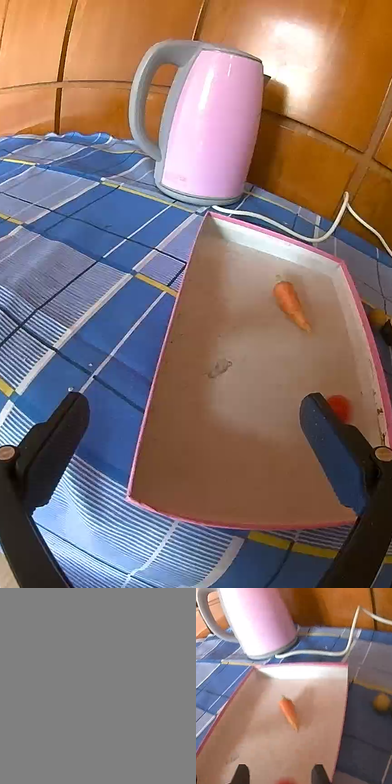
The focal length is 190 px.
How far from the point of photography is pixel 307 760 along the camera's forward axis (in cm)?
21.4

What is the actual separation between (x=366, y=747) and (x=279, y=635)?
312mm

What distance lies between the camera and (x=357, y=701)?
0.277m

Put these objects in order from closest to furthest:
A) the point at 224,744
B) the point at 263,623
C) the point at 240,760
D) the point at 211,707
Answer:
the point at 240,760 → the point at 224,744 → the point at 211,707 → the point at 263,623

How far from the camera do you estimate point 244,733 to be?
274mm

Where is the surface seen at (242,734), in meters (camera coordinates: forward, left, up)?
(0.273, 0.078, -0.073)

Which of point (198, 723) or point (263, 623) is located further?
point (263, 623)

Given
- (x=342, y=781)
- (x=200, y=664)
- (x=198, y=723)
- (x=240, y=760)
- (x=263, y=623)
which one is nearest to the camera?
(x=342, y=781)

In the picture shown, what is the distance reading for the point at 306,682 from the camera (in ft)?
1.096

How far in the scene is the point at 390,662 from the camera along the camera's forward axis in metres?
0.333

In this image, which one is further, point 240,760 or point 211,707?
point 211,707

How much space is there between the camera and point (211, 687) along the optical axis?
0.427m

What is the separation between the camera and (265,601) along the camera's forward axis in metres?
0.380

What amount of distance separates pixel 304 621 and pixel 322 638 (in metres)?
0.142

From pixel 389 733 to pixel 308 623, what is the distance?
0.425 m

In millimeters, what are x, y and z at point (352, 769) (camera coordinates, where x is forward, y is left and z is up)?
(195, -70, -94)

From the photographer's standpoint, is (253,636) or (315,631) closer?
(253,636)

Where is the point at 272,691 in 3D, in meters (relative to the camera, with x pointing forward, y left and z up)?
(0.337, 0.039, -0.009)

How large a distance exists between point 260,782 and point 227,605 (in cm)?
37.1

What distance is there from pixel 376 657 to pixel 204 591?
0.401m

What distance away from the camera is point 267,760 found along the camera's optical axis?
22.8 cm

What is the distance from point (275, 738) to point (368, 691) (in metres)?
0.162

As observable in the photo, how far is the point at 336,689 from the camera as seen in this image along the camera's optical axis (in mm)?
301
